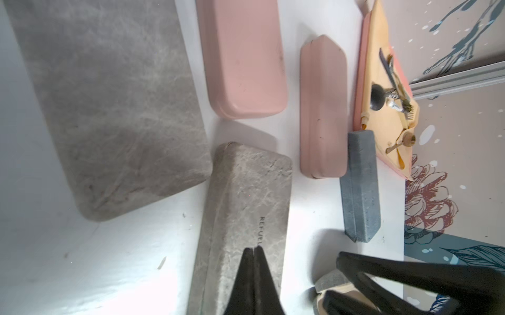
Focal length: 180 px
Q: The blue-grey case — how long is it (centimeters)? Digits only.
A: 15.8
